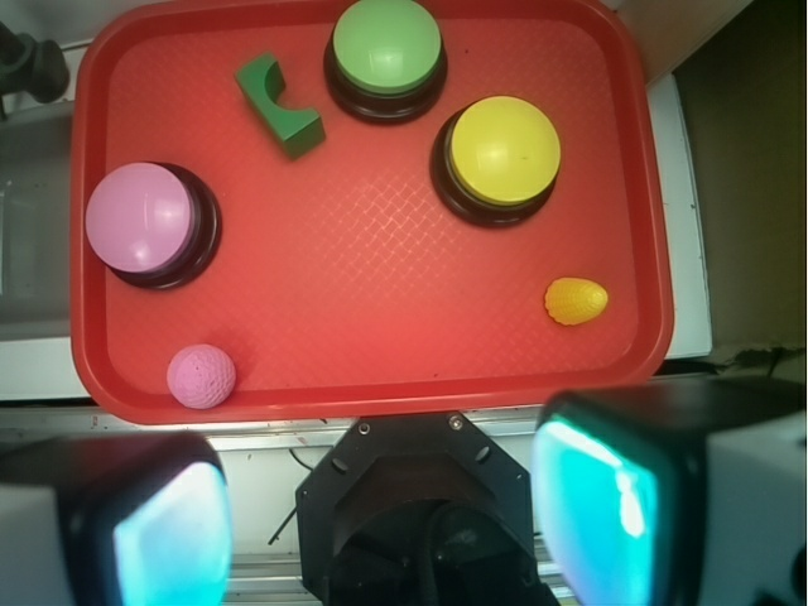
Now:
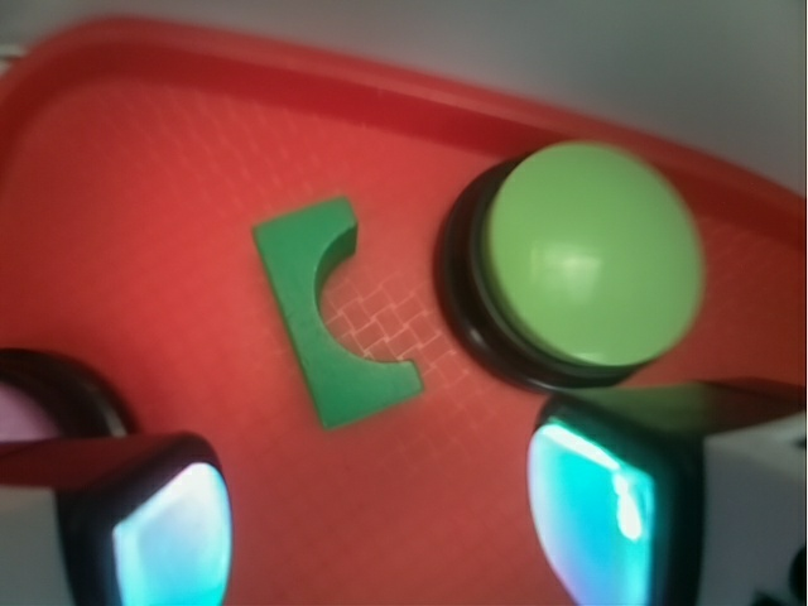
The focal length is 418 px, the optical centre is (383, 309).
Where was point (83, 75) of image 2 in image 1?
[133, 43]
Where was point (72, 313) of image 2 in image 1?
[165, 147]
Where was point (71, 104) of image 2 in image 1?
[131, 58]
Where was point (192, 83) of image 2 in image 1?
[186, 31]
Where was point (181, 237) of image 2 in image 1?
[204, 100]
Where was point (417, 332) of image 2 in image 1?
[323, 109]
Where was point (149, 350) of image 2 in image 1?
[205, 151]
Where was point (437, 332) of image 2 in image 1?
[332, 107]
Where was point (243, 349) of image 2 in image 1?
[246, 139]
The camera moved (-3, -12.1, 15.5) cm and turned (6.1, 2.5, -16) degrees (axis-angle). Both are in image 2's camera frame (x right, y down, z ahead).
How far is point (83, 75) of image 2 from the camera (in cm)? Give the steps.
In image 1: (133, 43)
Lens distortion: too large to triangulate
Depth by eye ≈ 13.7 cm
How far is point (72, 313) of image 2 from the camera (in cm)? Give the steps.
In image 1: (165, 147)
Lens distortion: too large to triangulate
Depth by eye ≈ 12.8 cm
